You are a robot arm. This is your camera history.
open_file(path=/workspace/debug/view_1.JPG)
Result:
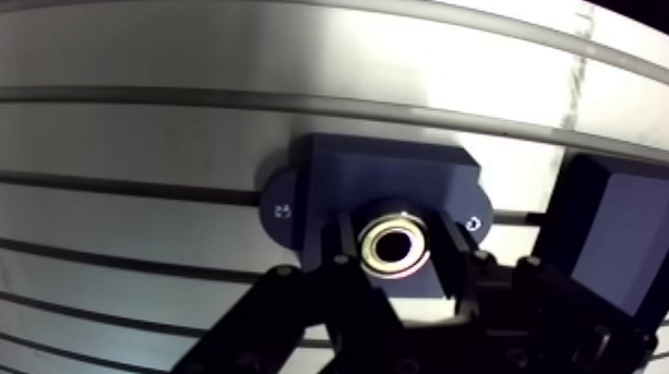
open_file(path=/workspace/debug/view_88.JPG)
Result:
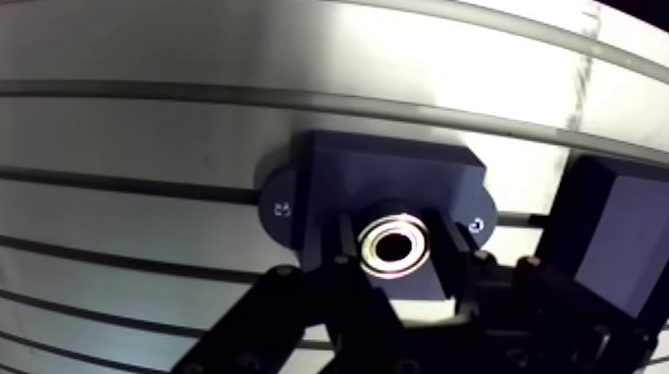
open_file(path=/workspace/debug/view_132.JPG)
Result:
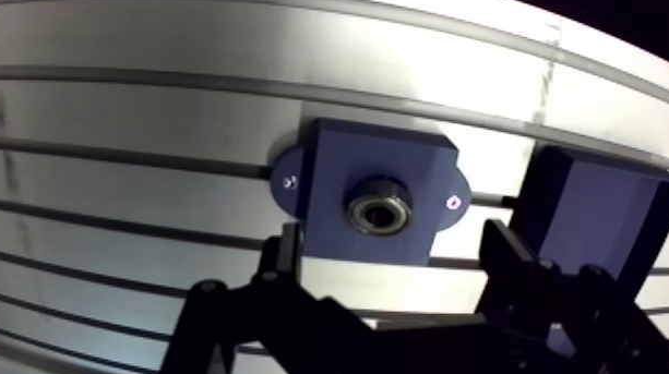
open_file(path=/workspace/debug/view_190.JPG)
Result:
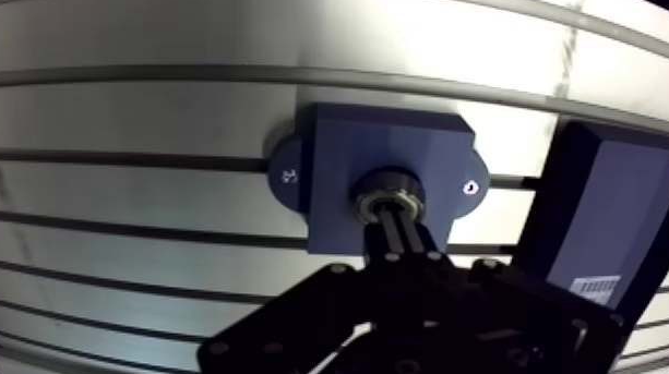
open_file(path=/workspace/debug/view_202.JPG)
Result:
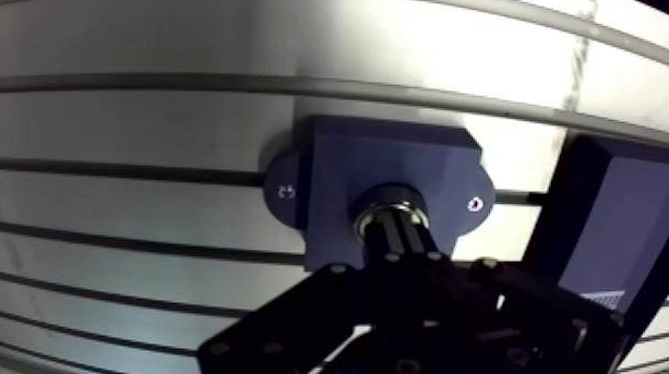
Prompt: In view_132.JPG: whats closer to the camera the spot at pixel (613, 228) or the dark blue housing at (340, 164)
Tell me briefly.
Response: The dark blue housing at (340, 164), it seems.

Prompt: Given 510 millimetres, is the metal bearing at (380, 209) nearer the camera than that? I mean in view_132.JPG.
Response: yes

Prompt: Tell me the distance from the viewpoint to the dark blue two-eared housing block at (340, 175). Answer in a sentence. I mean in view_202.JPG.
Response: Its depth is about 183 millimetres.

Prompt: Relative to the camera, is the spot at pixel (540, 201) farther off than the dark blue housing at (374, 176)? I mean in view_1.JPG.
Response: yes

